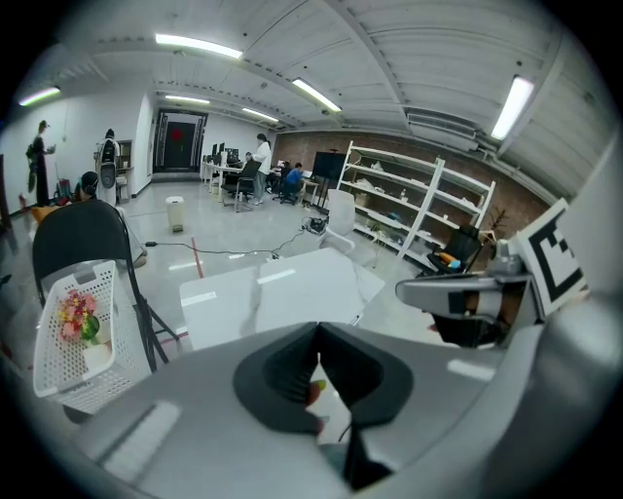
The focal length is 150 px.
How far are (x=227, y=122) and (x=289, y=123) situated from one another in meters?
2.264

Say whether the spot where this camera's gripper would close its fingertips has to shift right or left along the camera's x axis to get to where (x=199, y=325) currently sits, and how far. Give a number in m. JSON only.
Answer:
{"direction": "left", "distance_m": 0.381}

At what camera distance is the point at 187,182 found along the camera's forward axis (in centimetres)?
376.8

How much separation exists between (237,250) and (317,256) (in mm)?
1017

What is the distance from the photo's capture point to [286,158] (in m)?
5.261

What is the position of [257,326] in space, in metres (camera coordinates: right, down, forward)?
(-0.197, 0.260, 0.439)

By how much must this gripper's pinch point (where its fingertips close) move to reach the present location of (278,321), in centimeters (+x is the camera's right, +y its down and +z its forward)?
(-14.1, 20.5, 37.2)

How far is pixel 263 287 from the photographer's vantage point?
23.79 inches

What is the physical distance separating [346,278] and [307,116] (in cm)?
545.9

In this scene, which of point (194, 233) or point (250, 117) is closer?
point (194, 233)

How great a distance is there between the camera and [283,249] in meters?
1.807

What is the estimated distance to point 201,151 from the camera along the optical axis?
385.3 centimetres

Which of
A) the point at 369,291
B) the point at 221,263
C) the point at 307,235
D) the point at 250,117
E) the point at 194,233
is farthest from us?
the point at 250,117

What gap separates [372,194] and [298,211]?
6.041ft

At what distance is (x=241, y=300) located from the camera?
508 mm

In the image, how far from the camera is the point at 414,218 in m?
2.763

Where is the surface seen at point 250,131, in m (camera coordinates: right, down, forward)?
(-2.526, -4.526, 4.486)

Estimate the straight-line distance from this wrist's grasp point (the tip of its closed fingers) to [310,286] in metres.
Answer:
0.603

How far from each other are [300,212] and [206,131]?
4667 millimetres

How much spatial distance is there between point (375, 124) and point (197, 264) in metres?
4.743

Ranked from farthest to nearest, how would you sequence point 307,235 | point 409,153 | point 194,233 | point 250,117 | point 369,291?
point 250,117, point 409,153, point 307,235, point 194,233, point 369,291

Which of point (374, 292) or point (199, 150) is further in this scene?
point (199, 150)

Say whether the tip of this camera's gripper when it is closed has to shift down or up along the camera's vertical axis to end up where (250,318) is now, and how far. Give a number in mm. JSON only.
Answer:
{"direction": "down", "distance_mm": 190}

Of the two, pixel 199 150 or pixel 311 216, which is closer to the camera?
pixel 311 216

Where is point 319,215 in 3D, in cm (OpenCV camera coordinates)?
(9.1, -83.8, 372.0)

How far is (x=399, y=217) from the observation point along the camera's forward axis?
272.6 centimetres

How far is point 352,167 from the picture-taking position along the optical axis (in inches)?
123.06
